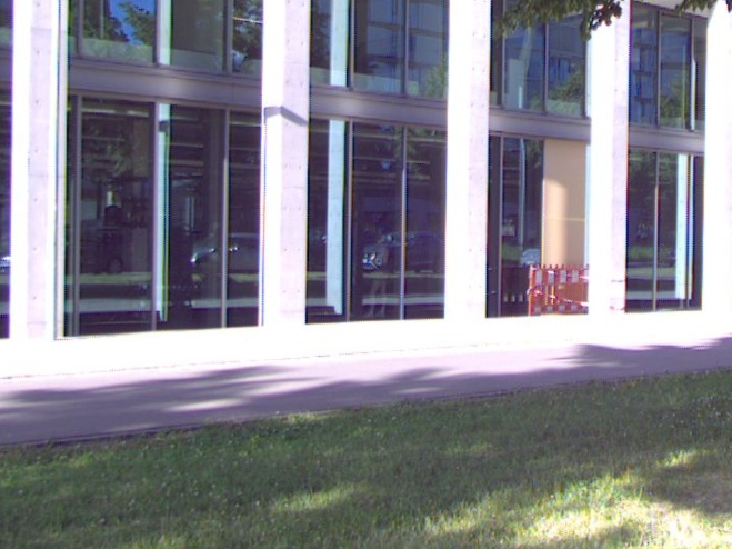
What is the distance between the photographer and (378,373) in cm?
1161

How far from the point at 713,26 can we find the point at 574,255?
5.68 m

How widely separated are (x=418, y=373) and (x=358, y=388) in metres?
1.11

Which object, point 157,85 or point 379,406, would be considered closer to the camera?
point 379,406

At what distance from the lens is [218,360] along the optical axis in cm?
1237

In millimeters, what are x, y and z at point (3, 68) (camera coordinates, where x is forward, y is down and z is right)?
(15707, -2795, -5053)

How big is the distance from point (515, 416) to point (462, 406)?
0.92 metres

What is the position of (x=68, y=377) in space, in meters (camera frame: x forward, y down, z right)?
(11.06, 0.96, -2.90)

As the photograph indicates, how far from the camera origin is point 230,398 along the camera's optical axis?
990 centimetres

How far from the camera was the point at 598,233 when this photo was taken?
21.2 m

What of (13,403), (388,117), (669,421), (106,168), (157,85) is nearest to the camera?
(669,421)

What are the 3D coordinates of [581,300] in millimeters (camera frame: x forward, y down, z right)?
(22724, 512, 4492)

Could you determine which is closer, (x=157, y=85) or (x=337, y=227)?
(x=157, y=85)

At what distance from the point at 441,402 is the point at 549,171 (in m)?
13.3

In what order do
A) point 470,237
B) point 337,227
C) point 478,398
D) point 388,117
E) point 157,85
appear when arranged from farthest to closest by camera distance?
1. point 337,227
2. point 388,117
3. point 470,237
4. point 157,85
5. point 478,398

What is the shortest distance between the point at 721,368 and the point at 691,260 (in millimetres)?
16108

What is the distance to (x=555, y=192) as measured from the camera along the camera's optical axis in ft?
74.7

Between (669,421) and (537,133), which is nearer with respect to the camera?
(669,421)

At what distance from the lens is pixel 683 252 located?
28530 mm

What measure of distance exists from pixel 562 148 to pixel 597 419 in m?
14.7

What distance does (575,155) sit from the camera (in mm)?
23077

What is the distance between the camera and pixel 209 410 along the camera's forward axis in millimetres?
9305

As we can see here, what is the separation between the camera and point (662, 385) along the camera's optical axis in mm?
11118
